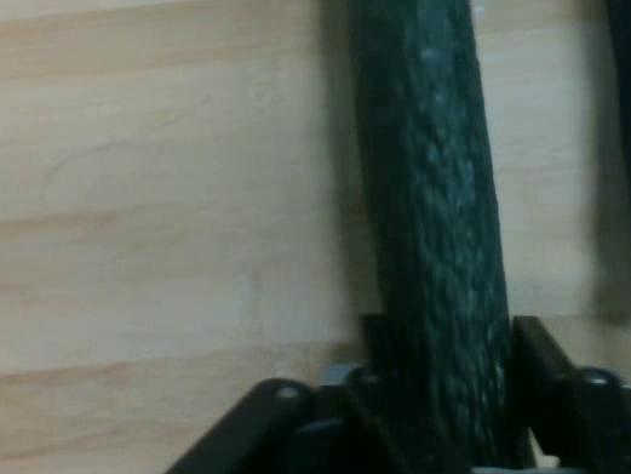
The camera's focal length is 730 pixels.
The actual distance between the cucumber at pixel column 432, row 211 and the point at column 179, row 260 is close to 3.8in.
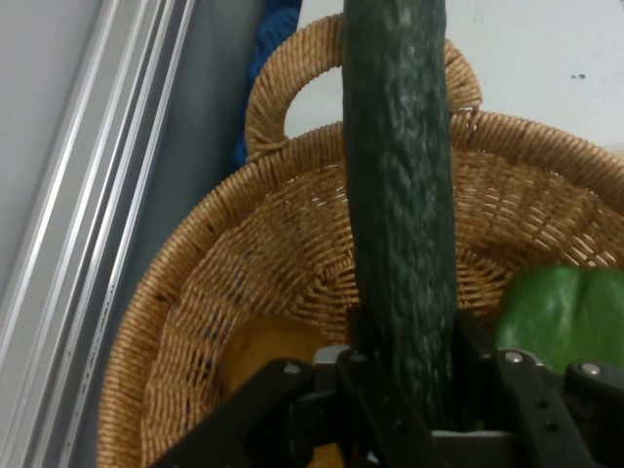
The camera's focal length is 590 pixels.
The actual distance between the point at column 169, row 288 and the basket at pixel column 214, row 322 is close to 1.4in.
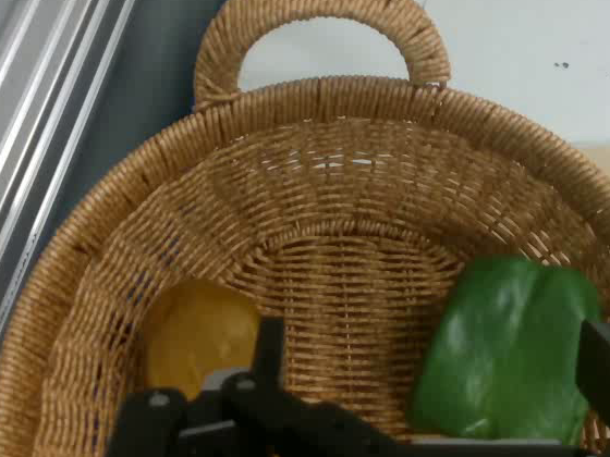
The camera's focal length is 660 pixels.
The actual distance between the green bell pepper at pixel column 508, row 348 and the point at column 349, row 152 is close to 4.7in.
